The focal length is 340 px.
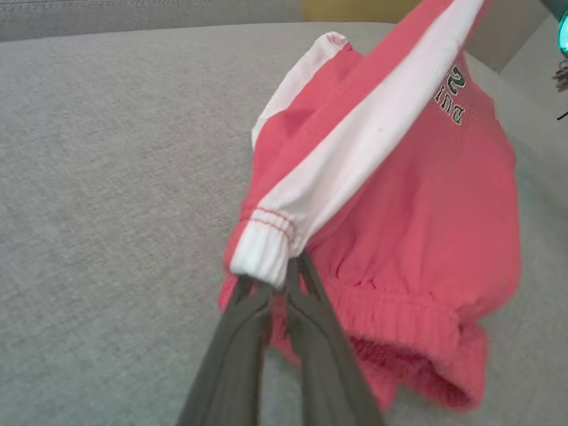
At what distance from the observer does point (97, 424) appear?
98mm

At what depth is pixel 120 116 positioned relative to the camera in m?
0.185

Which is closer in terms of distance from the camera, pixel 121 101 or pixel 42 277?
pixel 42 277

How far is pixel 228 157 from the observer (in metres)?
0.188

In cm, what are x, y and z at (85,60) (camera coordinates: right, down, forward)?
(-12.7, -9.7, 21.3)

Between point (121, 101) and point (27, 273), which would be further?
point (121, 101)

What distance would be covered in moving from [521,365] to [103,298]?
0.688 feet

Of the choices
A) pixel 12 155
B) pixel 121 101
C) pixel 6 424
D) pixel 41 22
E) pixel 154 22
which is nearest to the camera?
pixel 6 424

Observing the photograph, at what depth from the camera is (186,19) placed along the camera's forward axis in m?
0.442

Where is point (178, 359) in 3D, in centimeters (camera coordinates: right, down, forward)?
(-3.8, 5.3, 11.6)

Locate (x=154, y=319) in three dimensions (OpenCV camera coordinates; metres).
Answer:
(-0.048, 0.040, 0.122)

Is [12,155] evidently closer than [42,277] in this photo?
No

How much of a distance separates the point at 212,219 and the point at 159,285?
0.040 metres

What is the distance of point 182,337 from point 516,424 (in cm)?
16.1

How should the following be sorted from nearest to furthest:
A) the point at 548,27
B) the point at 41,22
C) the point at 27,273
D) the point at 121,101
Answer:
the point at 27,273, the point at 121,101, the point at 41,22, the point at 548,27

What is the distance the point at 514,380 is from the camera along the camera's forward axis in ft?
0.549

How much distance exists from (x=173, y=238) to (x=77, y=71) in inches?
5.45

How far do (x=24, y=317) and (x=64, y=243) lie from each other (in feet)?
0.102

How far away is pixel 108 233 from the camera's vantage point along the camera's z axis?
0.453 ft

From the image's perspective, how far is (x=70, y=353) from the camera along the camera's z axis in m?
0.107

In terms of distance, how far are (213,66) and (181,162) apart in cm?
10.8

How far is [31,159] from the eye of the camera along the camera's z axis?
0.151 metres

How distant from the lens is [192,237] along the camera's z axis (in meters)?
0.149
